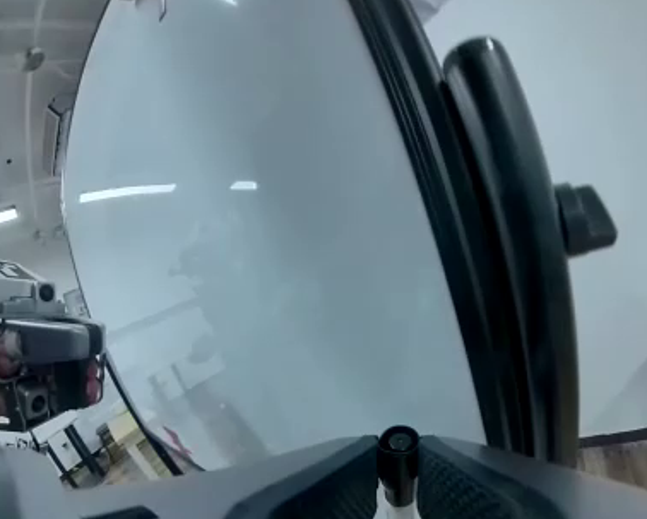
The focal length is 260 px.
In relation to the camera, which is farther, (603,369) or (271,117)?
(603,369)

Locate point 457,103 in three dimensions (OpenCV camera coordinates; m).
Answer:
(0.037, -0.050, 0.069)

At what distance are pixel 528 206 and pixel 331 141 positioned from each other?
0.271 ft

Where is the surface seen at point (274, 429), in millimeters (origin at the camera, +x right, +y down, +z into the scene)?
(-48, 139, 193)

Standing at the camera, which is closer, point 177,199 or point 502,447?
point 502,447

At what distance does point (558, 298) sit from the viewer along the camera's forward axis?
56mm

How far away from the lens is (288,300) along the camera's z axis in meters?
0.146

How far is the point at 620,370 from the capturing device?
49.6 centimetres

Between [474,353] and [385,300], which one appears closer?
[474,353]

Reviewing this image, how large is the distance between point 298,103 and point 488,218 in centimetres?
9.9

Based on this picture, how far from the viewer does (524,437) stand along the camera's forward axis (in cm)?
6.8

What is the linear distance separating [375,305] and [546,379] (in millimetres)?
76

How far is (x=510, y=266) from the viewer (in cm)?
6.4

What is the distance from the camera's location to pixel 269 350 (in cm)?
16.7

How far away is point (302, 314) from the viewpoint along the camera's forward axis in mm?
142

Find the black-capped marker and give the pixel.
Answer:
(396, 518)

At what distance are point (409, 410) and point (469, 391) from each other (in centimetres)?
3.5

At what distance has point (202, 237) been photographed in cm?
18.7
